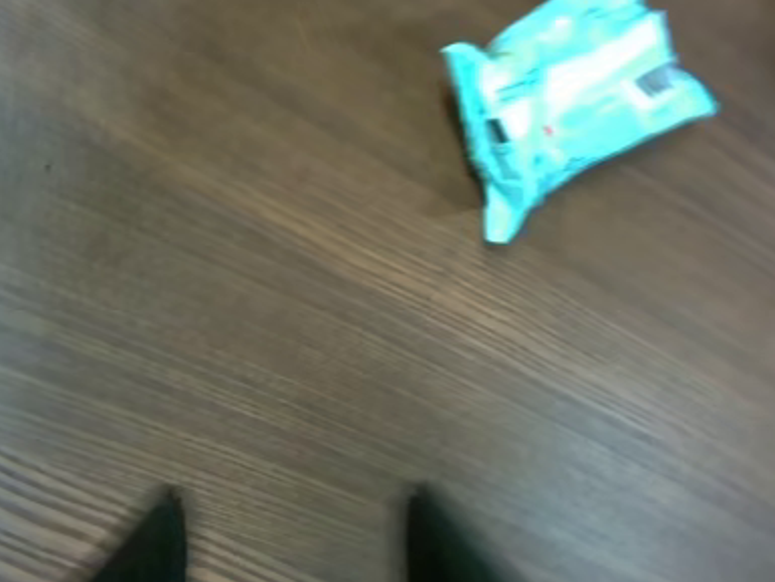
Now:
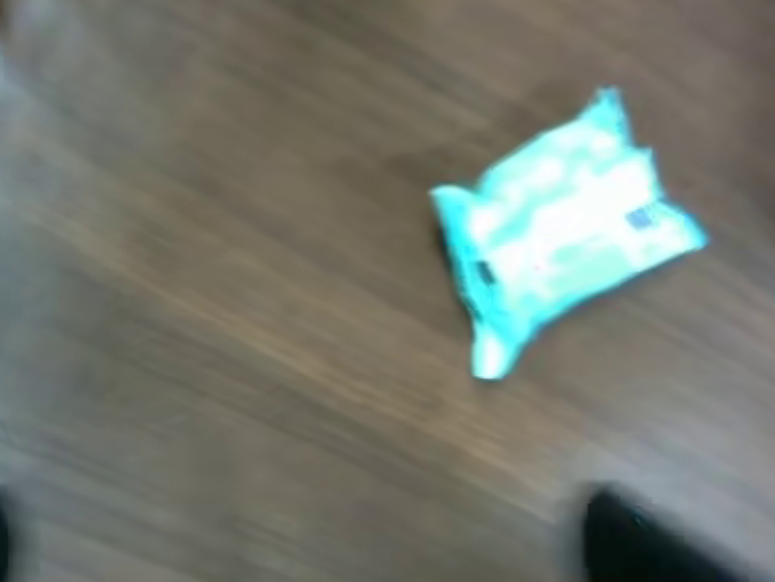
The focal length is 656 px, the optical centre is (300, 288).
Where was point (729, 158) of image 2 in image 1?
[746, 26]
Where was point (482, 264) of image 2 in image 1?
[492, 122]
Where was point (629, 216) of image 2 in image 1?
[640, 79]
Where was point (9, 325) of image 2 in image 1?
[19, 192]
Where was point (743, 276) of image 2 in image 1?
[755, 149]
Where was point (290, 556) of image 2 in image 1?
[304, 420]
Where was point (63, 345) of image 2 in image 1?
[74, 212]
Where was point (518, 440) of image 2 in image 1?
[526, 309]
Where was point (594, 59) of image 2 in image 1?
out of view
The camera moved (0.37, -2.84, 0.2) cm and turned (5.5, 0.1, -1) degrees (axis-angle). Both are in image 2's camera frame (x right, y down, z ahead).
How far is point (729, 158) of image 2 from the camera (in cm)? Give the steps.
Match in image 1: (746, 26)
Lens distortion: small
With the camera's turn undone = (746, 26) rotated by (-5.5, -0.1, 1) degrees = (734, 104)
Parallax in y = 104 − 158 = -54 px
Pixels from centre = 104 − 288 = -184 px
Depth = (focal length × move down − pixels from centre × move ahead) / parallax = (656 × (-2.84) − (-184) × 0.2) / (-54) = (-1863.04 − (-36.8)) / (-54) = -1826.24 / (-54) = 33.8 cm
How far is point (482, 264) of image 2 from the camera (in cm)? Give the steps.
Match in image 1: (492, 122)
Lens distortion: small
With the camera's turn undone = (492, 122) rotated by (-5.5, -0.1, 1) degrees = (489, 191)
Parallax in y = 191 − 264 = -73 px
Pixels from centre = 191 − 288 = -97 px
Depth = (focal length × move down − pixels from centre × move ahead) / parallax = (656 × (-2.84) − (-97) × 0.2) / (-73) = (-1863.04 − (-19.4)) / (-73) = -1843.64 / (-73) = 25.3 cm
